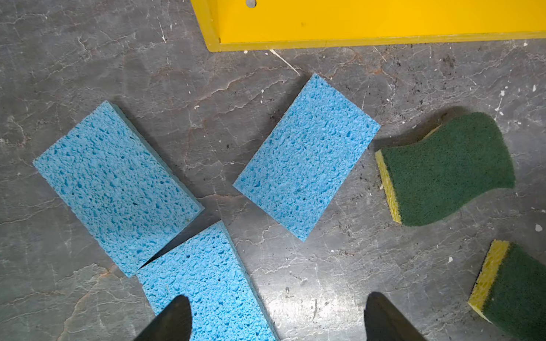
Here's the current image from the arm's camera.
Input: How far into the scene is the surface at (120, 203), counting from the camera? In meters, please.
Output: 0.206 meters
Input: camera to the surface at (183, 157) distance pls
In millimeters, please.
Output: 226 millimeters
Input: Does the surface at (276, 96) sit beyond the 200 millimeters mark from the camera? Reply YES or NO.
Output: YES
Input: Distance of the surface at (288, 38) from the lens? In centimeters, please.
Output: 23.0 centimeters
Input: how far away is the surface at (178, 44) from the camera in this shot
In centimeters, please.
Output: 23.6 centimeters
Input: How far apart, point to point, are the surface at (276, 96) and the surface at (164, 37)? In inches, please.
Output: 4.6 inches
